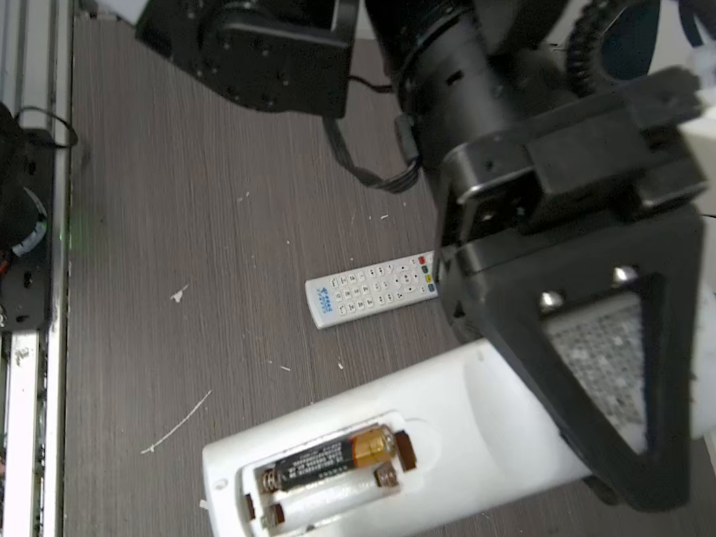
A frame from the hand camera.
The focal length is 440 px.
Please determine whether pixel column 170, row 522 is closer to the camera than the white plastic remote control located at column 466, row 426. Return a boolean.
False

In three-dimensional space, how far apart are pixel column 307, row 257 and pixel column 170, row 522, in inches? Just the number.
10.9

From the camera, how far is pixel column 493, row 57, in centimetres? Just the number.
15.6

